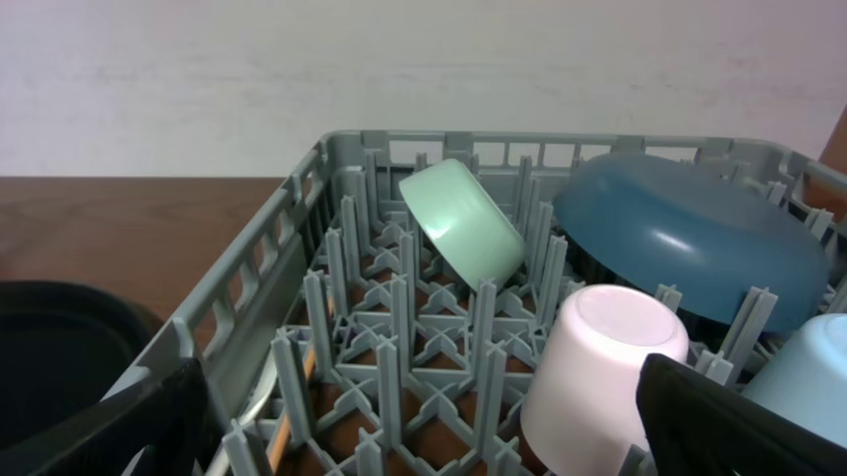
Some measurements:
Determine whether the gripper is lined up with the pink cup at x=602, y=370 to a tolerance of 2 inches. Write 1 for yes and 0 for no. 0
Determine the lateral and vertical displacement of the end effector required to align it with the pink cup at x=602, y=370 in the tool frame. right: 3.2 inches, down: 2.5 inches
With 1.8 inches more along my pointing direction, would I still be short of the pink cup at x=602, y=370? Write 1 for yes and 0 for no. 1
